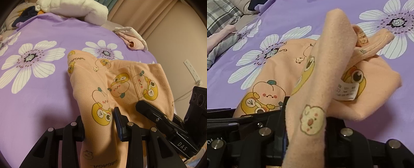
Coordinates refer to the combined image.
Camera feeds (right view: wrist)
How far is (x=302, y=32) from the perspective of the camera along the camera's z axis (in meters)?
0.43

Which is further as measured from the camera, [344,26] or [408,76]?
[408,76]

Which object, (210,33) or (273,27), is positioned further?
(210,33)

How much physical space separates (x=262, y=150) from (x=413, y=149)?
166mm

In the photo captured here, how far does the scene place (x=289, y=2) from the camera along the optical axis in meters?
0.55

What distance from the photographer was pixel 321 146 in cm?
7.2

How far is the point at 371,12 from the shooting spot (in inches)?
15.01

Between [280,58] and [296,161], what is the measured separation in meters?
0.15

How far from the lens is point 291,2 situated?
1.810 ft

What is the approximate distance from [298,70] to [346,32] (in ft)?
0.35

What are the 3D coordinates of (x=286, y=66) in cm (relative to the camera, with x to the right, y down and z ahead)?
(-2.9, -2.1, 18.8)

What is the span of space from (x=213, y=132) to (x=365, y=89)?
4.19 inches

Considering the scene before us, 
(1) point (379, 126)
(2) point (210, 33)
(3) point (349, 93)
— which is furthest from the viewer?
(2) point (210, 33)

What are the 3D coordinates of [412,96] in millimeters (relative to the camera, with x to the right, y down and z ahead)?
(142, 22, 188)

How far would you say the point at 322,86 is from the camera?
0.261 feet

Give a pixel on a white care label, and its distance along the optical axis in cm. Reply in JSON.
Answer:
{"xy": [347, 92], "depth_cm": 10.3}

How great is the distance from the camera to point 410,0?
0.33m

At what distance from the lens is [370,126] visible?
0.19m
